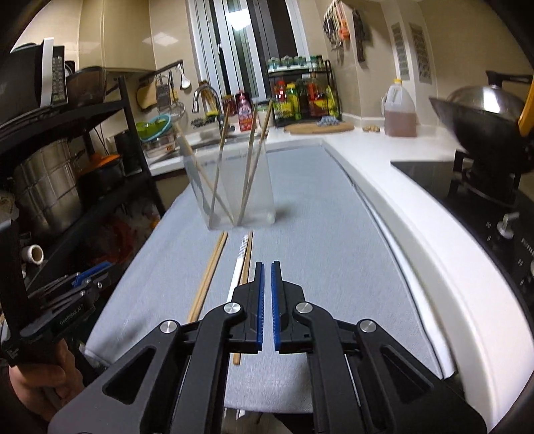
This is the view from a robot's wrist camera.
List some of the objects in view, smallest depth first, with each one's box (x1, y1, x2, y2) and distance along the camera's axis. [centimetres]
wooden chopstick: [187, 232, 228, 323]; 23.1 cm
white chopstick: [226, 234, 249, 303]; 26.8 cm
wooden chopstick: [233, 231, 253, 365]; 27.3 cm
clear plastic container: [179, 140, 275, 230]; 36.2 cm
plastic jug: [382, 79, 417, 137]; 59.3 cm
round wooden cutting board: [284, 122, 354, 135]; 87.6 cm
black spice rack: [268, 60, 342, 128]; 102.0 cm
red bottle: [238, 92, 253, 132]; 118.0 cm

